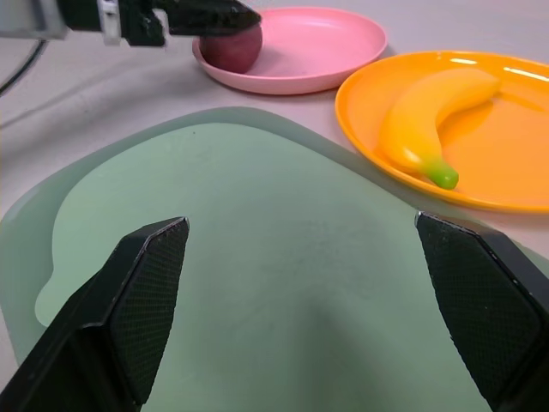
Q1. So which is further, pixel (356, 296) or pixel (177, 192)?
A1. Pixel (177, 192) lies farther out.

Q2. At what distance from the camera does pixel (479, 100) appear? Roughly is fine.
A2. The camera is 26 cm from pixel (479, 100).

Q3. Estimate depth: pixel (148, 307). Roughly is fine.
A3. Estimated at 7 cm.

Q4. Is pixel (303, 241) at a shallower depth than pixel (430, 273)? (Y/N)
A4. N

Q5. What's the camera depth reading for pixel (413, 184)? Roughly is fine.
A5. Pixel (413, 184) sits about 19 cm away.

